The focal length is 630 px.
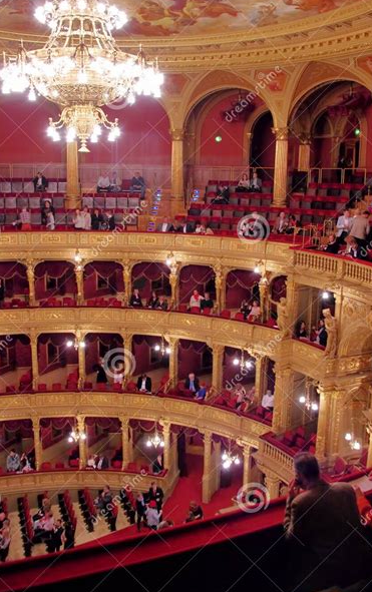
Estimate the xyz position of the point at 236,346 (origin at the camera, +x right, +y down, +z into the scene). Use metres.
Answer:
(1.51, 1.51, 18.99)

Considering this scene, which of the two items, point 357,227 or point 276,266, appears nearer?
point 357,227

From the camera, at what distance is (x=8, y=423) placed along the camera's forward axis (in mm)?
20342

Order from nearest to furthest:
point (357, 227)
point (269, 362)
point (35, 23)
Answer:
1. point (357, 227)
2. point (35, 23)
3. point (269, 362)

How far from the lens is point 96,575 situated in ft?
10.5

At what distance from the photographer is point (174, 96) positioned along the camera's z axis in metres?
21.9

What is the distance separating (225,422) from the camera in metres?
18.7

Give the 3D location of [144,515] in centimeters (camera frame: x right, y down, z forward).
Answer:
(-108, 576, 1643)

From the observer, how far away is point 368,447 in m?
13.8

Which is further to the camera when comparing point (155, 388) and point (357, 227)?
point (155, 388)

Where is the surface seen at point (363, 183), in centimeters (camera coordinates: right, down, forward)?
(584, -369, 2080)

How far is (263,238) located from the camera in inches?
730

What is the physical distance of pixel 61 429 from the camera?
865 inches

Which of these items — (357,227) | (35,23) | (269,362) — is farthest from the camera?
(269,362)

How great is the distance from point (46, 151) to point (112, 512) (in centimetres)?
1334

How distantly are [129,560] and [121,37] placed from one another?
17.3 metres

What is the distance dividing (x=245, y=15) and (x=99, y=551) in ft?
49.1

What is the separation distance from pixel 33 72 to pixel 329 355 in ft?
29.0

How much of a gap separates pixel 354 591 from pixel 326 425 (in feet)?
39.0

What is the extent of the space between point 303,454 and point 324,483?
214mm

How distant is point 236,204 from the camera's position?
21.3 meters

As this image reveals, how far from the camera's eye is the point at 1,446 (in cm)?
2151

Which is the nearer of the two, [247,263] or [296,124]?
[247,263]
